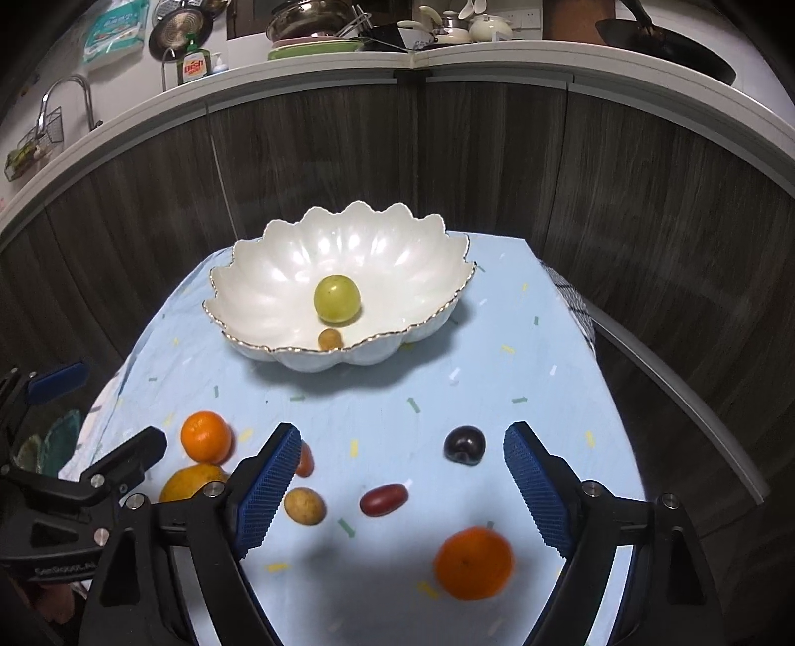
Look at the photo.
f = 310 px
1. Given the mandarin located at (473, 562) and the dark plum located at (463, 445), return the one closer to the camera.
The mandarin.
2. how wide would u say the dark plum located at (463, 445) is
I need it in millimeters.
29 millimeters.
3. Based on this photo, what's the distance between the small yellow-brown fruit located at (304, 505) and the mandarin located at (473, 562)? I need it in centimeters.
10.8 centimeters.
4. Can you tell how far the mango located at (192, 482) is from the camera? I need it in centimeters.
15.9 centimeters.
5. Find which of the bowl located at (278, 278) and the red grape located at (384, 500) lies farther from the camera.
The bowl.
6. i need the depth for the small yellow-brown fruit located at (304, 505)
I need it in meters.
0.169 meters.
